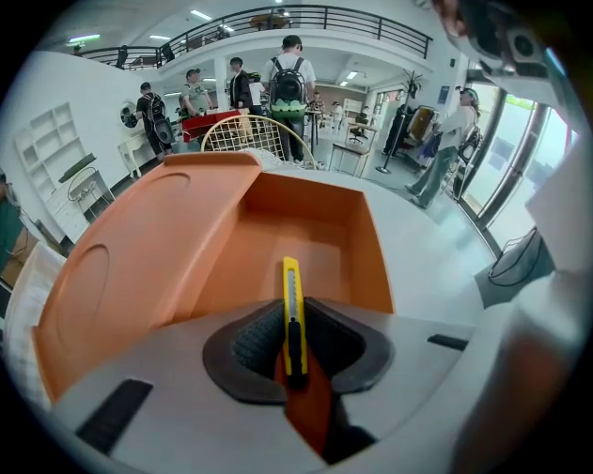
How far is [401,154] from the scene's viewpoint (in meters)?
2.900

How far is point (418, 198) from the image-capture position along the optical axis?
1.484 meters

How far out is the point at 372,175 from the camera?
1.826 m

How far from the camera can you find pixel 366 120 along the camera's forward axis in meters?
3.910

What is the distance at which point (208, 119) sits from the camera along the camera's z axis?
1.491 m

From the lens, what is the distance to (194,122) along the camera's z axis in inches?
58.18

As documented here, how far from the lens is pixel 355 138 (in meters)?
4.344
